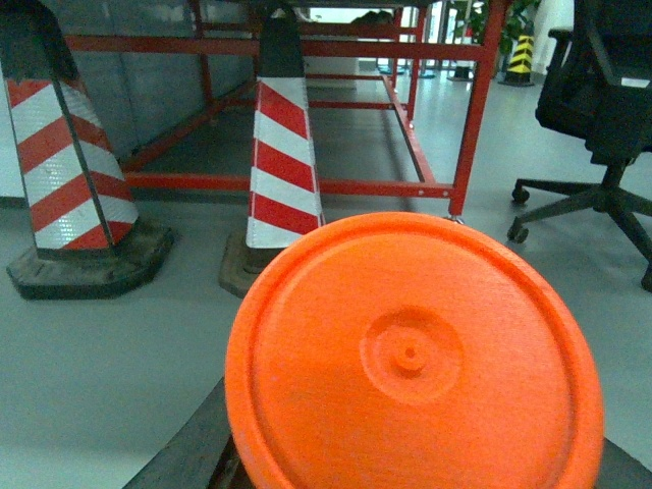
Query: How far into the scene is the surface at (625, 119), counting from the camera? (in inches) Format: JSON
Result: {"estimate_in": 39.9}
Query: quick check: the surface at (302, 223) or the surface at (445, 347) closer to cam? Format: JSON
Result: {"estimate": "surface at (445, 347)"}
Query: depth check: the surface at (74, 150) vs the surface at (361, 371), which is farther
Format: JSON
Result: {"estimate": "surface at (74, 150)"}
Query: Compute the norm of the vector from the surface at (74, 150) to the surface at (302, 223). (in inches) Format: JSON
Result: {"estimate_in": 21.4}
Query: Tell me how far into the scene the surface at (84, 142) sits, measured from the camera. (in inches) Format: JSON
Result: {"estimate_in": 37.5}
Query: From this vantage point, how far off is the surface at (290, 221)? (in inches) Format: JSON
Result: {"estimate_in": 41.0}
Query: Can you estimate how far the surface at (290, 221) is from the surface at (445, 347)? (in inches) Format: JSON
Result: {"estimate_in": 38.9}
